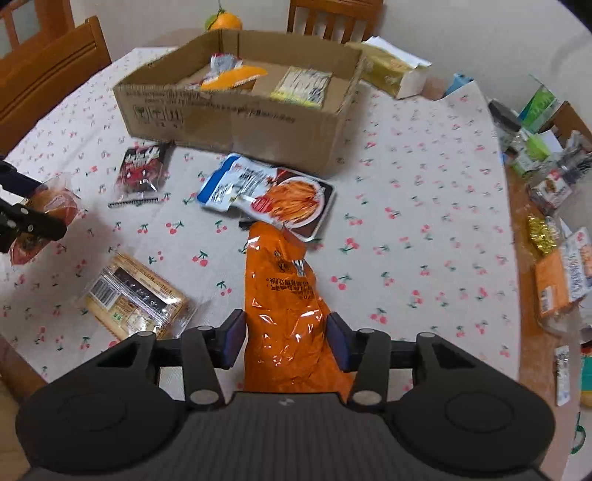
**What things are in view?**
A cardboard box, several food packets, a tissue box, wooden chairs, a table with a cherry-print cloth, and black robot grippers are in view.

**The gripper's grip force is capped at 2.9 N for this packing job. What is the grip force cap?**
2.9 N

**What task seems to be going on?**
Robot grippers seem to be moving packaged foods between the table and a cardboard box.

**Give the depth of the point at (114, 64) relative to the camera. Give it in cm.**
approx. 42 centimetres

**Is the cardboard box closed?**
No, the cardboard box is open at the top.

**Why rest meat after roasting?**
Resting lets the juices settle back through the meat so fewer run out when it is cut.

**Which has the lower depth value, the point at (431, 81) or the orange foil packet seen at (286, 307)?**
the orange foil packet seen at (286, 307)

